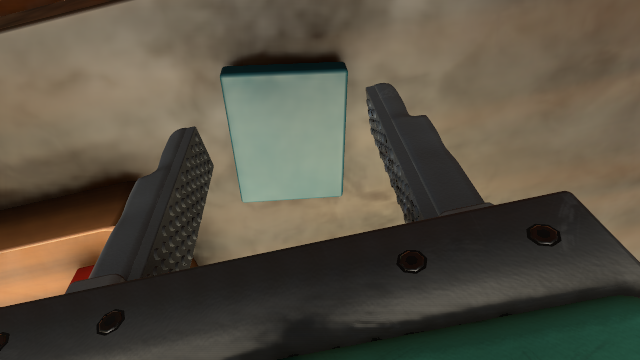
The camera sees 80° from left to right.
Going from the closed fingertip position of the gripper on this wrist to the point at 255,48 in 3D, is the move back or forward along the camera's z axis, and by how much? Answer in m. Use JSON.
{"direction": "forward", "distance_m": 0.035}

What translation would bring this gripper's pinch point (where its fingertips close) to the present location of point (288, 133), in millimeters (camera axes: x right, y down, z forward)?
(-3, -4, 52)

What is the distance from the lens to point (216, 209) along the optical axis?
24.6 cm

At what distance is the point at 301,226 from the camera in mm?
263

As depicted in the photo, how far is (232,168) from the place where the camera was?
228mm

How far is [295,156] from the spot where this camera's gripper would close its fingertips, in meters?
0.062

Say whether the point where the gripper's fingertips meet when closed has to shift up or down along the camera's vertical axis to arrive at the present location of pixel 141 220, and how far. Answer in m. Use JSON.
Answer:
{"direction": "down", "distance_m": 0.032}

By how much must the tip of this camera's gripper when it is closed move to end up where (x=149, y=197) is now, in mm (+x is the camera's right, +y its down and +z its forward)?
(-37, 26, -39)

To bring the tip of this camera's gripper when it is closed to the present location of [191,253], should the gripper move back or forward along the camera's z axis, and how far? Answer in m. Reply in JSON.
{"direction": "back", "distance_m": 0.034}

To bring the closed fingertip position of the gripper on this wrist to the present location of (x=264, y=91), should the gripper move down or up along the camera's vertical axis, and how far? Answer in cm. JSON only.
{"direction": "up", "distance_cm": 2.3}

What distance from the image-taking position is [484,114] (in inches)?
8.71

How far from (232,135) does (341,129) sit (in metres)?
0.058

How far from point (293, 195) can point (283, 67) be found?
0.256 feet

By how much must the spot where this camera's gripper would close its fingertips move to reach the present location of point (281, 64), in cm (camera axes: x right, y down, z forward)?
(-0.6, -3.7, 3.8)

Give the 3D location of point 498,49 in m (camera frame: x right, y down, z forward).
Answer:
(0.093, -0.068, 0.198)

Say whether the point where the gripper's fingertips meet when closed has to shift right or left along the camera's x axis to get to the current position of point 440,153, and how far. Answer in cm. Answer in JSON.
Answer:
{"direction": "right", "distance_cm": 4.6}

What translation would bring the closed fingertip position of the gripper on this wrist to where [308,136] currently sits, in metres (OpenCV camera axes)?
(0.007, -0.003, 0.054)

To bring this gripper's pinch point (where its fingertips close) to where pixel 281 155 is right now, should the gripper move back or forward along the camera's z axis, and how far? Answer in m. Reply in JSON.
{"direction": "forward", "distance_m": 0.060}

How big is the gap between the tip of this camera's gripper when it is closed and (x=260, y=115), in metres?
0.048
